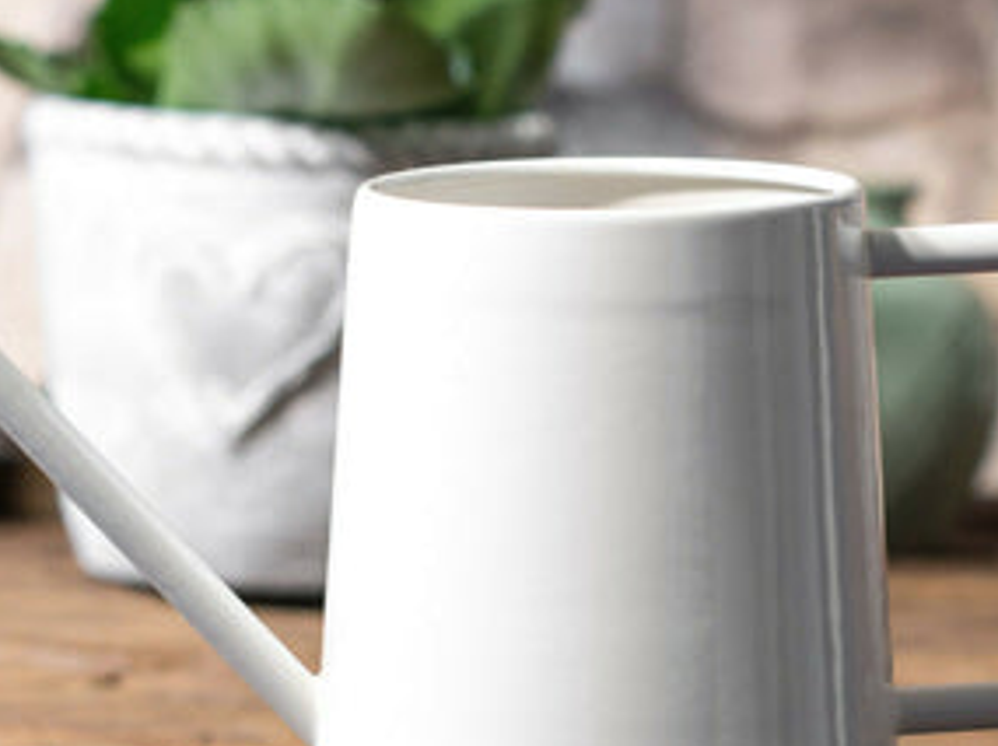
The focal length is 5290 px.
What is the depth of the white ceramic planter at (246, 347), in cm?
120.1
